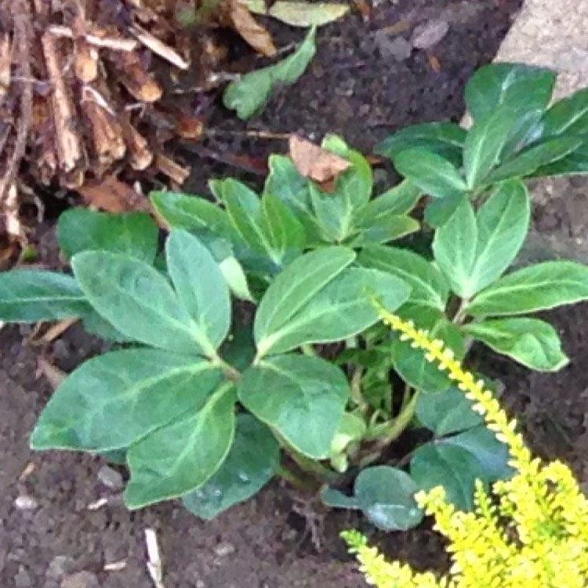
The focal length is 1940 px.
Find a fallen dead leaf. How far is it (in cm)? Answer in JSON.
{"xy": [113, 196], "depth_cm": 102.8}
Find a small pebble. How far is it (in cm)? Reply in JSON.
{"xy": [430, 34], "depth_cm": 112.1}
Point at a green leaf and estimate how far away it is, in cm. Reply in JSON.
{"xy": [121, 399], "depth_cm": 84.6}
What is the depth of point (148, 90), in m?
1.01
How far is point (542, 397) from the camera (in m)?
0.97
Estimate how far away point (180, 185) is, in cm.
105.6
